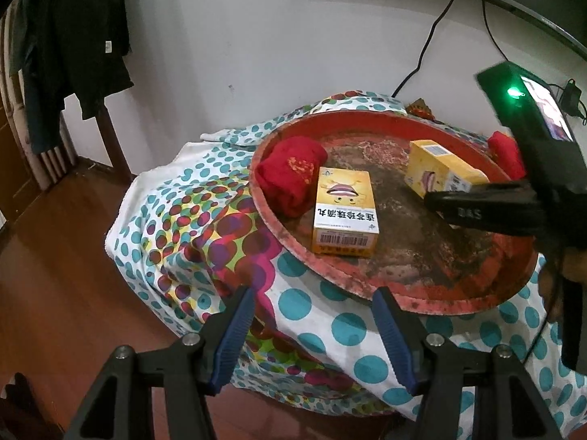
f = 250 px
How much is the width of the small carton @ column 347, row 227? about 2.0 inches
